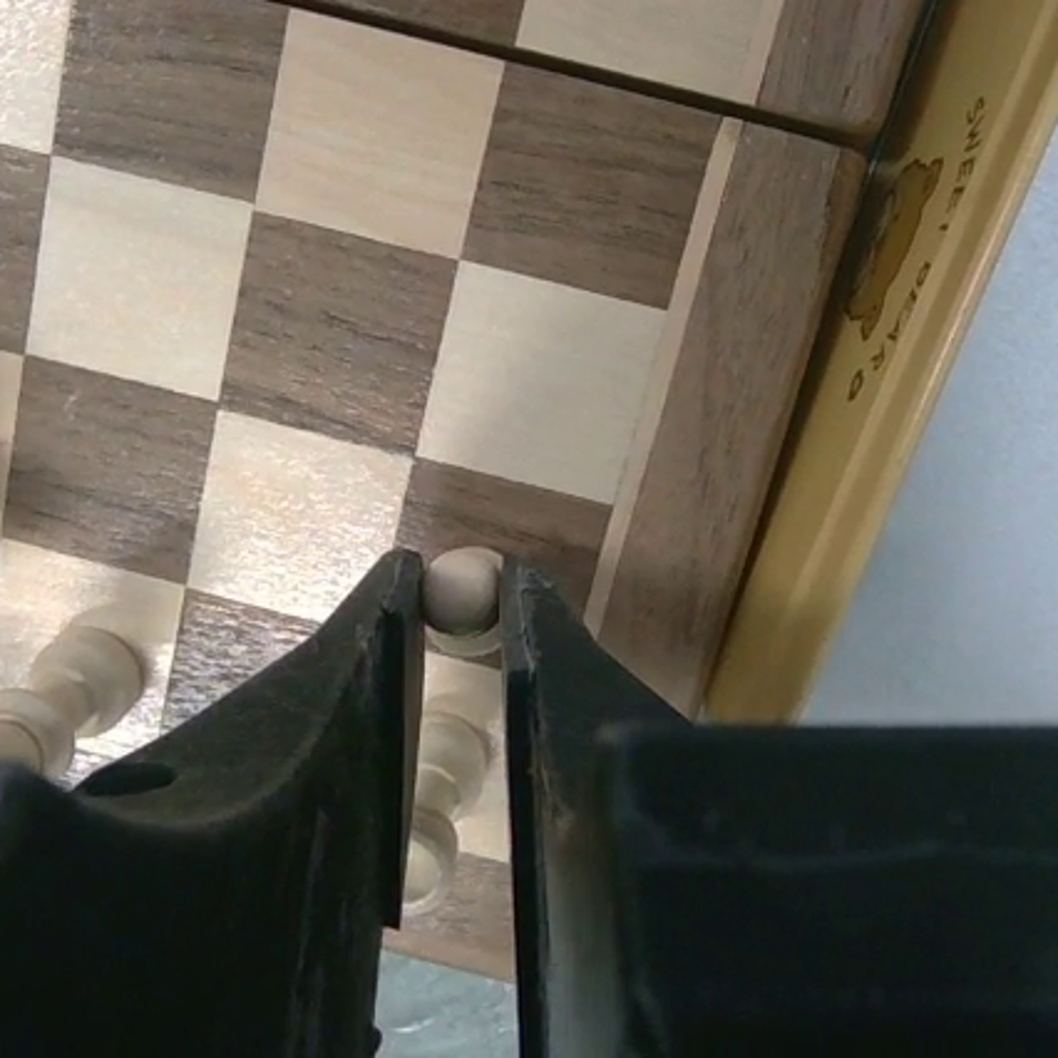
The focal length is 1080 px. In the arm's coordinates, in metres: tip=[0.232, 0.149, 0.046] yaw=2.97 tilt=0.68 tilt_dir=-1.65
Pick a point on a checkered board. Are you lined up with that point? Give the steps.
Checkered board: pixel (266, 249)
Where the gripper would land, going straight down: (471, 580)
Offset right in the picture ~ -0.030 m
Offset up in the picture ~ 0.046 m
Picture right, in the arm's axes = (cos(yaw), sin(yaw)) = (cos(2.97), sin(2.97)) = (-0.985, 0.171)
Picture up, in the arm's axes = (-sin(yaw), cos(yaw)) = (-0.171, -0.985)
Move = offset right * picture right + offset up * picture up = -0.030 * (-0.985, 0.171) + 0.046 * (-0.171, -0.985) = (0.022, -0.050) m
Goal = tip + move = (0.232, 0.149) + (0.022, -0.050) = (0.254, 0.099) m
Length of the move = sqrt(0.022**2 + (-0.050)**2) = 0.055 m
Lined up (within 0.02 m)? 0.055 >= 0.02, so no
